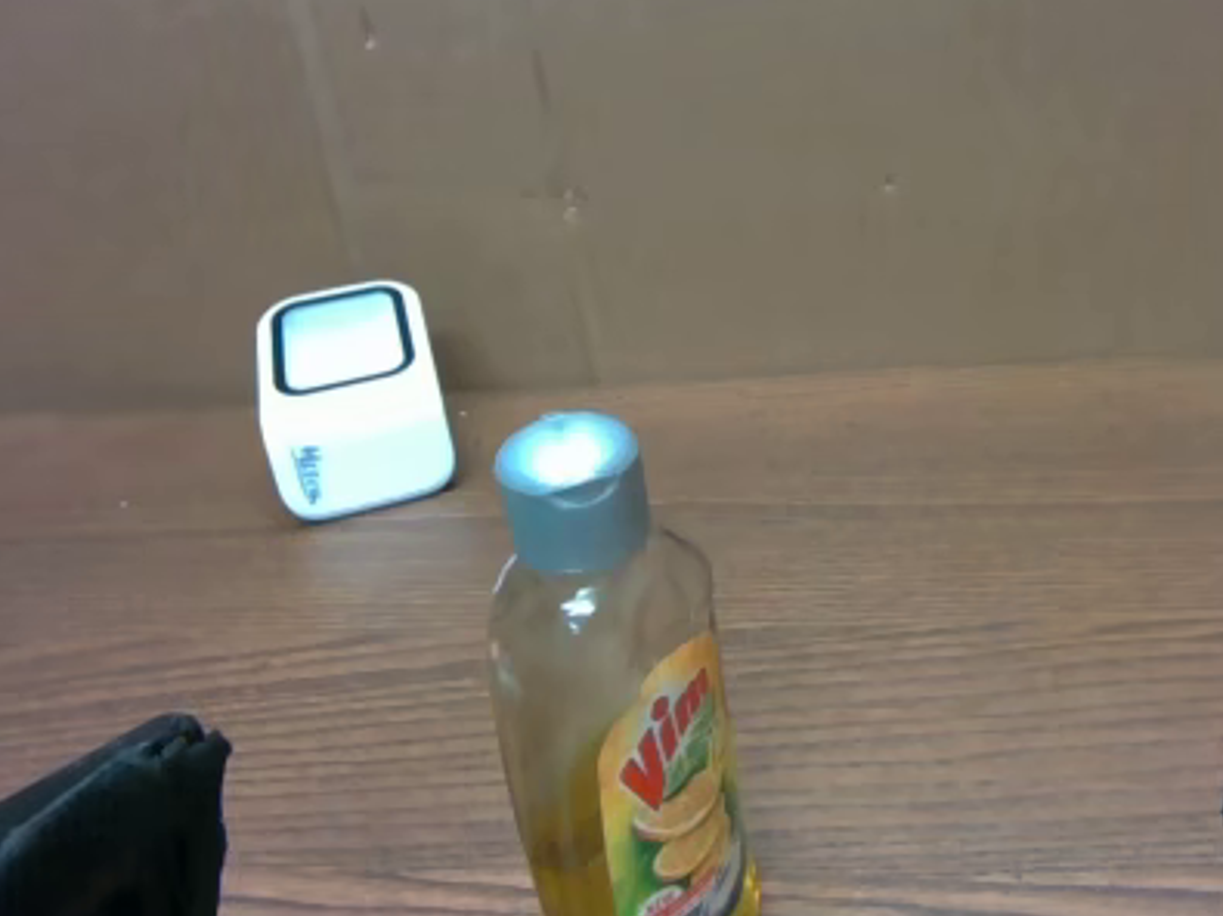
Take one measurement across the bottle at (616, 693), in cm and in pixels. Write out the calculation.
True size ≈ 5.3 cm
Endpoints: (497, 712), (720, 678)
Apparent size = √((720 − 497)² + (712 − 678)²) = 226 px
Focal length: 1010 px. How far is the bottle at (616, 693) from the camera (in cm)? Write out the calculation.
Depth = focal length × true size / apparent size = 1010 × 5.3 / 226 = 23.7 cm
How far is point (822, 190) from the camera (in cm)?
58.9
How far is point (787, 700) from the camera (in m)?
0.372
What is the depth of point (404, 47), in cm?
57.7
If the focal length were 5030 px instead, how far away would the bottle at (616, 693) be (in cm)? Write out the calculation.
Depth = focal length × true size / apparent size = 5030 × 5.3 / 226 = 118.0 cm
